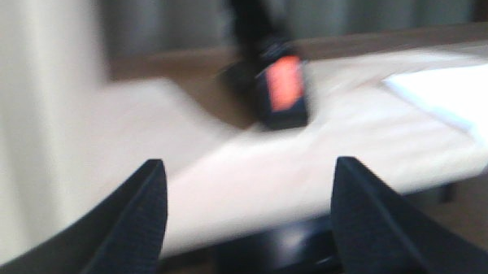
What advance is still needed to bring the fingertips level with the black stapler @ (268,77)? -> Estimated 16.3 centimeters.
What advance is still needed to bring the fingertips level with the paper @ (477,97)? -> Estimated 22.1 centimeters.
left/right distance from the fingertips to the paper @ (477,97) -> Estimate: 20.6 centimeters right.
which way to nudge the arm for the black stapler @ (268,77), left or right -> The answer is right.
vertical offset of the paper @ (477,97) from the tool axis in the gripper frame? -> It's 6.9 centimeters down.
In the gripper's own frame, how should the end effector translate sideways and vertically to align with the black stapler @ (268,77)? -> Go 1.6 centimeters right and 2.7 centimeters down.
